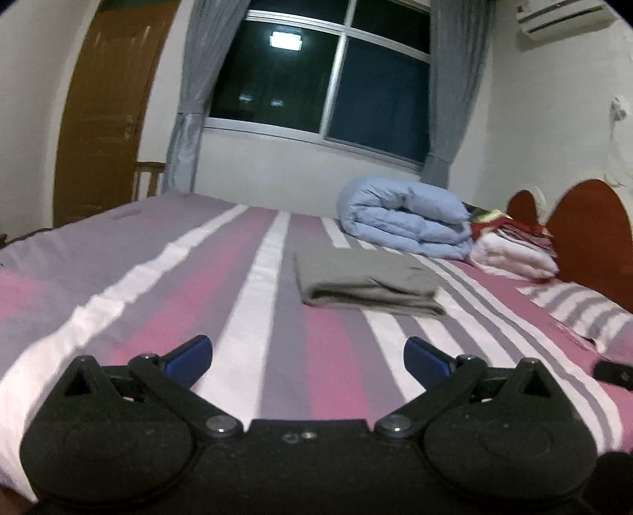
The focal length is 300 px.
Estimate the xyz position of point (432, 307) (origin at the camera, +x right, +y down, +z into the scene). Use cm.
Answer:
(22.5, 7.0, 51.7)

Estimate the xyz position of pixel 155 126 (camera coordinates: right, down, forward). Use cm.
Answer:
(-103.7, -95.0, 159.0)

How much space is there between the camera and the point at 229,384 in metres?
0.248

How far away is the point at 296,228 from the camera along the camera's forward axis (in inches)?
40.83

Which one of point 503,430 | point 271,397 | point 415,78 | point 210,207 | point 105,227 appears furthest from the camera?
point 415,78

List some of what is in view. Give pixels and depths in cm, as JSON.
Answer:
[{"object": "striped bed", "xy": [245, 317], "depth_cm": 38.0}, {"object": "grey pants", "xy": [364, 279], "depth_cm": 46.8}, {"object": "rolled blue quilt", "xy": [404, 220], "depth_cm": 105.1}]

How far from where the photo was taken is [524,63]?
1.258 metres

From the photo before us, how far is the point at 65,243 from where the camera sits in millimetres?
460

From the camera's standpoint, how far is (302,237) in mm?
893

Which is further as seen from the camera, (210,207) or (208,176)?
(208,176)

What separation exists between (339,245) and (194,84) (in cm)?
145.3

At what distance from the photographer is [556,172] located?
112.8cm

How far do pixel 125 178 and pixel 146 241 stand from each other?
1.490 metres

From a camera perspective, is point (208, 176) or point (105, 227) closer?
point (105, 227)

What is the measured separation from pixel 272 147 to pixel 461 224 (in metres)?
1.258

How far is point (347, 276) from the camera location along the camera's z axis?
1.518 feet

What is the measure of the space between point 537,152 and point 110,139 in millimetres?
2770

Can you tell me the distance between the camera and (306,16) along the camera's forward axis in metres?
1.530
